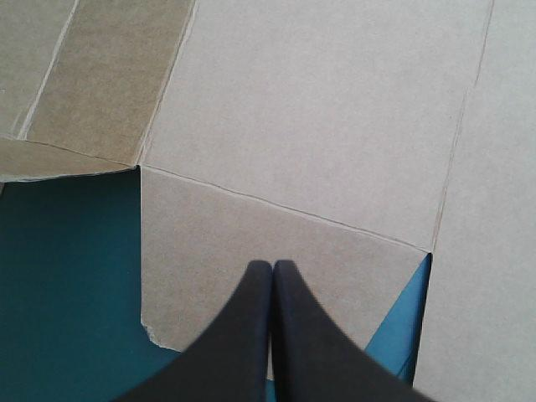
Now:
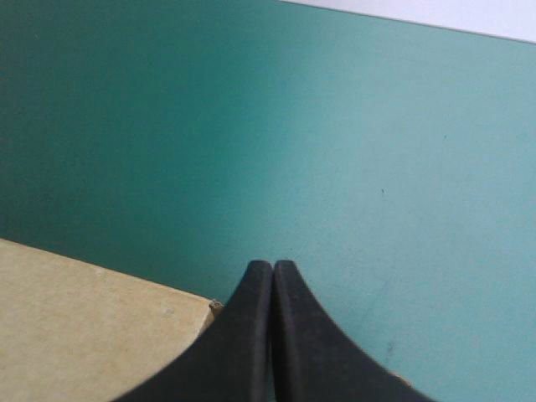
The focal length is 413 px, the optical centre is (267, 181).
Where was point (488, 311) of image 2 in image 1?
out of view
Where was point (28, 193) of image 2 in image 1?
out of view
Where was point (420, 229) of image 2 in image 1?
out of view
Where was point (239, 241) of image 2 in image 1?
out of view
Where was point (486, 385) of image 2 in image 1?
out of view
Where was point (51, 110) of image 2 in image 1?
out of view
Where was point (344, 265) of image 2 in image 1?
out of view
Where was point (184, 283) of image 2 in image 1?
out of view
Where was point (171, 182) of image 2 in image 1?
out of view
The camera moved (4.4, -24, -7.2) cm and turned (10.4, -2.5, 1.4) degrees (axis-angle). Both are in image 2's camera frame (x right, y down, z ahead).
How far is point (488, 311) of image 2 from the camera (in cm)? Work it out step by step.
In image 1: out of view, so can't triangulate
Estimated depth ≈ 37.1 cm
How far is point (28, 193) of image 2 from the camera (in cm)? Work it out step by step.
In image 1: out of view, so can't triangulate
Estimated depth ≈ 45.9 cm
